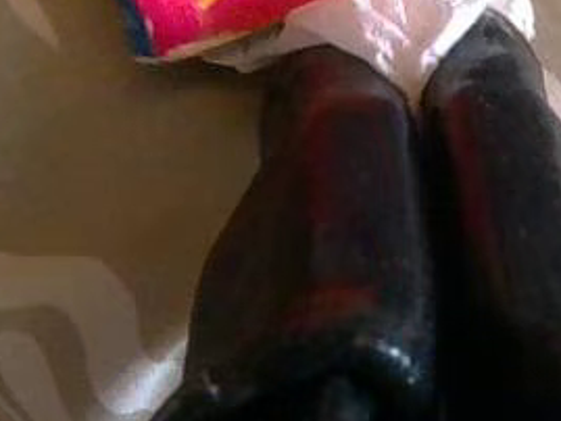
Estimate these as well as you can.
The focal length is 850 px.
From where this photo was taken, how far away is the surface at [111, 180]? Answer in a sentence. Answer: The distance between the lens and the surface at [111, 180] is 9.7 cm.
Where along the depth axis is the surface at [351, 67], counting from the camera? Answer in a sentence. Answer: The range from the camera to the surface at [351, 67] is 7.6 cm.
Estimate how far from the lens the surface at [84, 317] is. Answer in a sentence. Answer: The depth of the surface at [84, 317] is 10.3 cm.
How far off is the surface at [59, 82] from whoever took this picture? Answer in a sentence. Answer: In this image, the depth of the surface at [59, 82] is roughly 9.2 cm.
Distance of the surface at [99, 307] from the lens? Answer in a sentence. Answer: The depth at the surface at [99, 307] is 10.2 cm.
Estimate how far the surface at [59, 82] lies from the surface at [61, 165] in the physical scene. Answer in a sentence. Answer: In the real scene, the surface at [61, 165] and the surface at [59, 82] are separated by 1.0 cm, point to point.
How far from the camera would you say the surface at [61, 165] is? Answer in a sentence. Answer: The distance from the camera to the surface at [61, 165] is 9.6 cm.
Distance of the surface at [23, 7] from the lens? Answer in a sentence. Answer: From the lens, the surface at [23, 7] is about 8.7 cm away.
